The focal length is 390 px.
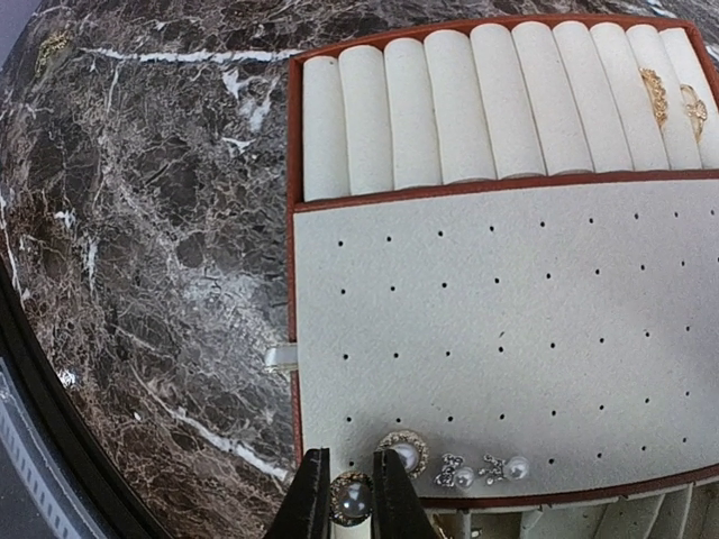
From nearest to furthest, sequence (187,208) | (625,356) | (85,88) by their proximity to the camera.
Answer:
(625,356) < (187,208) < (85,88)

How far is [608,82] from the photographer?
0.309ft

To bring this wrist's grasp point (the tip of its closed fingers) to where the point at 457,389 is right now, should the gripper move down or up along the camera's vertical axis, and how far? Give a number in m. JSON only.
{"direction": "up", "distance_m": 0.020}

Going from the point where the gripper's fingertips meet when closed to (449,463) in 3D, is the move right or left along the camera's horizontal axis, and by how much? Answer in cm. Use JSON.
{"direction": "right", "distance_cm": 2.7}

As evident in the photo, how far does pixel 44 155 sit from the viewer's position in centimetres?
21.9

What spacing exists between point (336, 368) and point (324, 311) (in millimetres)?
17

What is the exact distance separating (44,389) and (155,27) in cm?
24.7

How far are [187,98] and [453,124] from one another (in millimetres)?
138

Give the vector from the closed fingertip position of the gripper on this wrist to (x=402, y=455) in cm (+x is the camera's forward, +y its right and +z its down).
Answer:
(0.4, 1.5, -0.1)

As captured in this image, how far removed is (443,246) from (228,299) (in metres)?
0.09

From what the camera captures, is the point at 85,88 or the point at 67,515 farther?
the point at 85,88

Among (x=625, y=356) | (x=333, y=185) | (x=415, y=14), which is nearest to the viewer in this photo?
(x=625, y=356)

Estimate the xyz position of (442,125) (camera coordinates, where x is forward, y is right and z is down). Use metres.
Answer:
(0.110, 0.028, -0.044)

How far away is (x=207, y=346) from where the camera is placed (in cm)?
15.1

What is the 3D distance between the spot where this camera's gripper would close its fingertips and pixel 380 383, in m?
0.03

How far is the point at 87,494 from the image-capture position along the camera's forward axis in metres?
0.17

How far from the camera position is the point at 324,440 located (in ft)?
0.35

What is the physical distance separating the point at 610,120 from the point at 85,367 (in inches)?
10.33

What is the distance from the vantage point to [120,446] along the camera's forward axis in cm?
16.4

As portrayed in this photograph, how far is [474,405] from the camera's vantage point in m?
0.10

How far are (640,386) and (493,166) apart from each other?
76 mm

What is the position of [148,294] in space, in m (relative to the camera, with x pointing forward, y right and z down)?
(0.165, -0.094, 0.011)

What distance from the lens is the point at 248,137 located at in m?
0.15

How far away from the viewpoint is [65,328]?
0.19 m

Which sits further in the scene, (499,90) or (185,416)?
(185,416)

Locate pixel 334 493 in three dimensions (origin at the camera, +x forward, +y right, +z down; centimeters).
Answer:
(7.1, -0.3, 4.6)

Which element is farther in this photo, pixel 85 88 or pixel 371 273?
pixel 85 88
